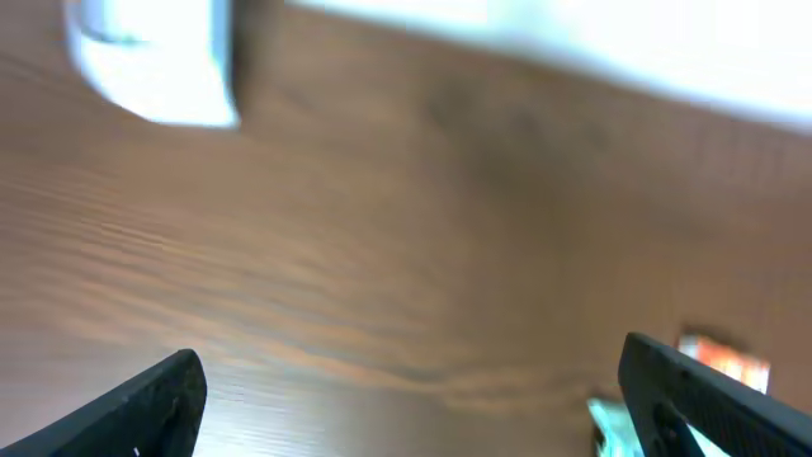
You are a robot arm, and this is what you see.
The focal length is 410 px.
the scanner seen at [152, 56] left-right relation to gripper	left
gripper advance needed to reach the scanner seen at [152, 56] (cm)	26.6
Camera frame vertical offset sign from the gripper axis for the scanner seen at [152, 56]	up
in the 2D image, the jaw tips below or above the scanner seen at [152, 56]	below
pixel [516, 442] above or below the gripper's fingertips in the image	below
